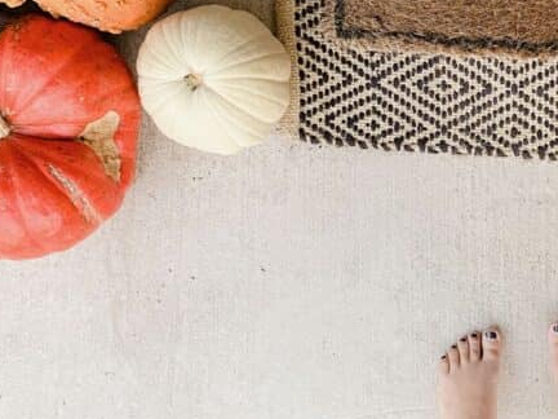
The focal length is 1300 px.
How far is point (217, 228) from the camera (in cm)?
171.6
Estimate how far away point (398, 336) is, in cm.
170.4
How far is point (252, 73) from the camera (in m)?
1.594
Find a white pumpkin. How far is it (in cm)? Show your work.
Pixel: (213, 78)
Endpoints: (141, 45), (284, 110)
Size in pixels = sqrt((284 - 141)^2 + (110 - 45)^2) = 157 px
True size ≈ 19.3 cm
Depth = focal length * true size / size in pixels = 1300 * 19.3 / 157 = 159.8 cm
